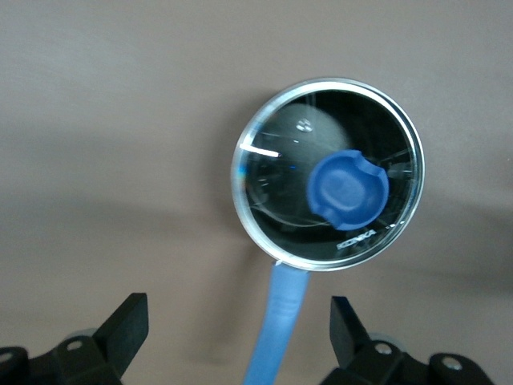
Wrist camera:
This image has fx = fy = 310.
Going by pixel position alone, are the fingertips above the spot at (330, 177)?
no
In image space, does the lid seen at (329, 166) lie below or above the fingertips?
above
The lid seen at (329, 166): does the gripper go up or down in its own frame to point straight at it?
up
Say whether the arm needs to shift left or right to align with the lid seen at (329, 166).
right
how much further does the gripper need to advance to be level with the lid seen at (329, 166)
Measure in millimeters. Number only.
77
